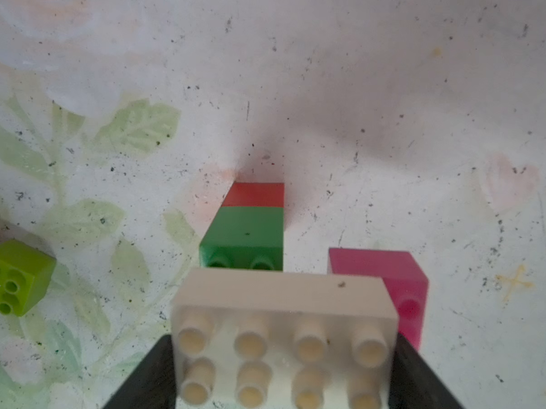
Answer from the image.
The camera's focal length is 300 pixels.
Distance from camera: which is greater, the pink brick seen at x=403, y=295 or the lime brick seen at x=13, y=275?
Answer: The lime brick.
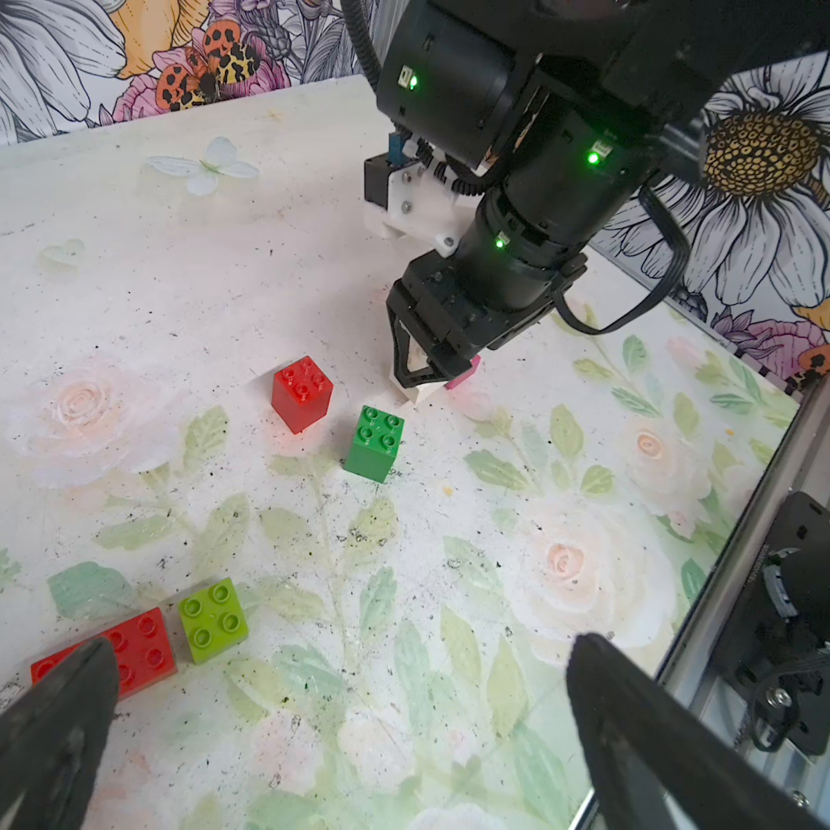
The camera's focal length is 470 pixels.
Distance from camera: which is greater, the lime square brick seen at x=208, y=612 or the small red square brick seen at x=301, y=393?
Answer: The small red square brick.
